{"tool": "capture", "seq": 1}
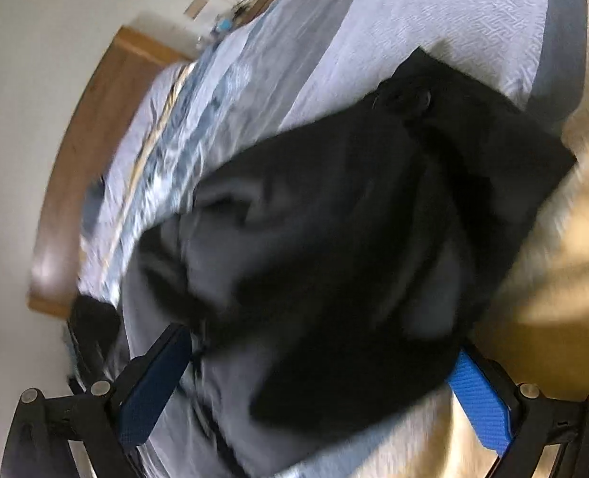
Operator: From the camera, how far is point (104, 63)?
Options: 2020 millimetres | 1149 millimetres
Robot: 1149 millimetres
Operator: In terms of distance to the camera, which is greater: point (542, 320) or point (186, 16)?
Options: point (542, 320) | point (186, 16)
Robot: point (186, 16)
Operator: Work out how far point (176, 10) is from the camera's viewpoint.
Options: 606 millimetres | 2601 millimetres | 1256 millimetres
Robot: 1256 millimetres
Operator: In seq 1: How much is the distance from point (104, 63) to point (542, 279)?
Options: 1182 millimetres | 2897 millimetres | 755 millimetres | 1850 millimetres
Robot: 1850 millimetres
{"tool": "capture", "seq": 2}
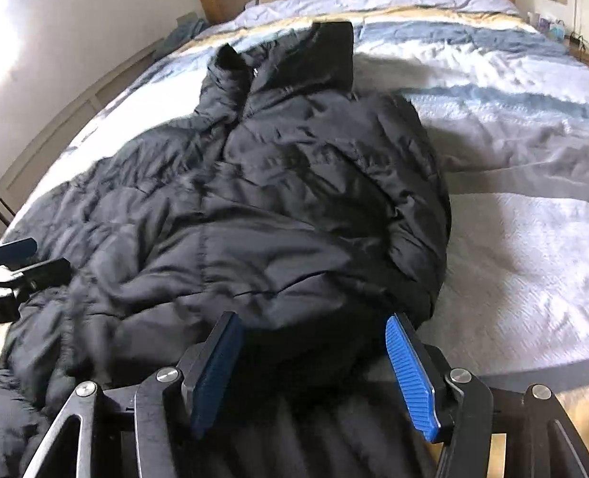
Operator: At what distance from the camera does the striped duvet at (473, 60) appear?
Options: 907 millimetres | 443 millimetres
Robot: 443 millimetres
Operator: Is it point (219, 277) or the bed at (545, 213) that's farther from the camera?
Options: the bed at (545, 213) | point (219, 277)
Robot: the bed at (545, 213)
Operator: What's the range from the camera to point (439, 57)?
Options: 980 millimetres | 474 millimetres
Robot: 474 millimetres
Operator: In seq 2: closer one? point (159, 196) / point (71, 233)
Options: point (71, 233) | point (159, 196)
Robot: point (159, 196)
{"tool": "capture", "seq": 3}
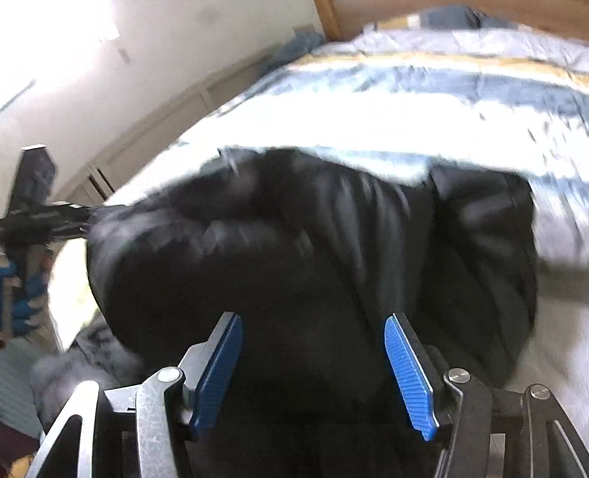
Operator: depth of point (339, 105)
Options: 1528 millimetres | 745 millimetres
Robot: 745 millimetres
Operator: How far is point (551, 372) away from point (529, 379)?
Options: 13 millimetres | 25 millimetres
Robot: 25 millimetres
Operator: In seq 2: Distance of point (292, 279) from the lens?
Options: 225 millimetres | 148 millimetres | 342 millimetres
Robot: 148 millimetres
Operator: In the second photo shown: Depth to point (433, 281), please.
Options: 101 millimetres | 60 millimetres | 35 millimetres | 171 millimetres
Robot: 171 millimetres
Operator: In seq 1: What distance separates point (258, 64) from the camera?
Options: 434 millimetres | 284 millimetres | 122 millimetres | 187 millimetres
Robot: 284 millimetres
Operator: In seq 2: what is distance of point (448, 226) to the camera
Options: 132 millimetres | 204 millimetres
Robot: 204 millimetres
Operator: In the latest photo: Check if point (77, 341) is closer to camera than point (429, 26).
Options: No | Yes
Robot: Yes
